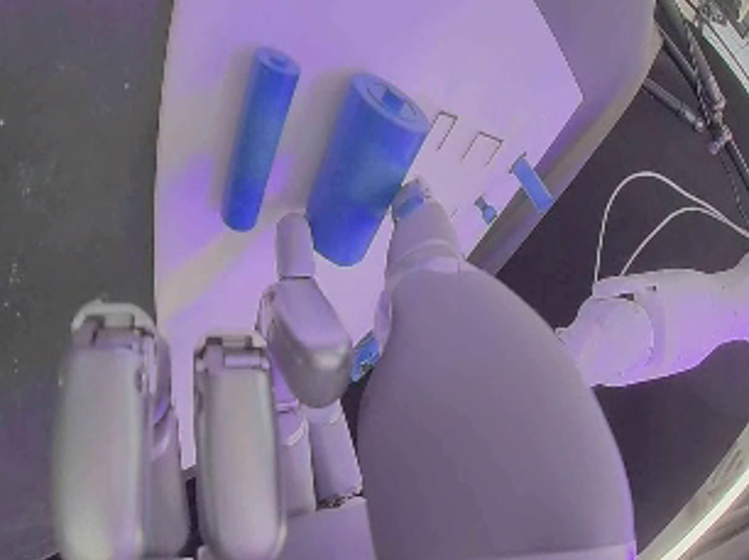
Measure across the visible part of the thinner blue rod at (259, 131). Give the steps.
True span ≈ 4.9 cm
Opposite edges: (235, 230), (278, 55)
Apparent span = √((278 - 235)² + (230 - 55)²) = 180 px
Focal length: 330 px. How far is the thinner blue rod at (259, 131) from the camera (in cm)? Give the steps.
Distance from the camera = focal length × true span / apparent span = 330 × 4.9 / 180 = 9.0 cm
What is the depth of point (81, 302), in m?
0.10
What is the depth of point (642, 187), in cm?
54.0
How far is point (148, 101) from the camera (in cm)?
7.5
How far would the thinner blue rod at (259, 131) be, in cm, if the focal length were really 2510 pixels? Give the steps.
Distance from the camera = focal length × true span / apparent span = 2510 × 4.9 / 180 = 68.3 cm
